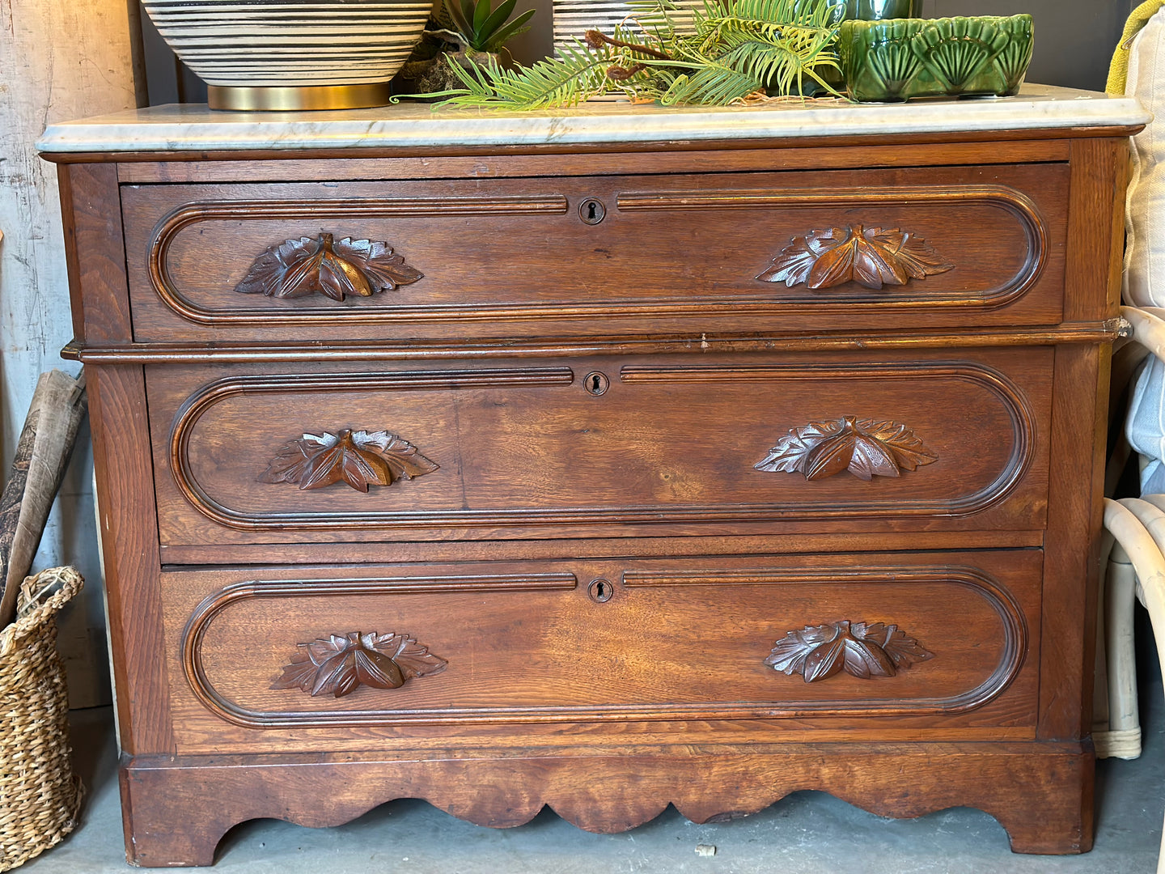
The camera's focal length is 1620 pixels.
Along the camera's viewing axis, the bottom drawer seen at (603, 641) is 1.64 m out.
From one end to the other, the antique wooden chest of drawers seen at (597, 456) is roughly 0.98 m.
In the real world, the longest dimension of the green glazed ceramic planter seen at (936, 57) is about 0.18 m.
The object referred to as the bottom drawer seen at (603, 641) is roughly 0.88 m long.
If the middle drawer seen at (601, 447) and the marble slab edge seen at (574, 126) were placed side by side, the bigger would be the marble slab edge.
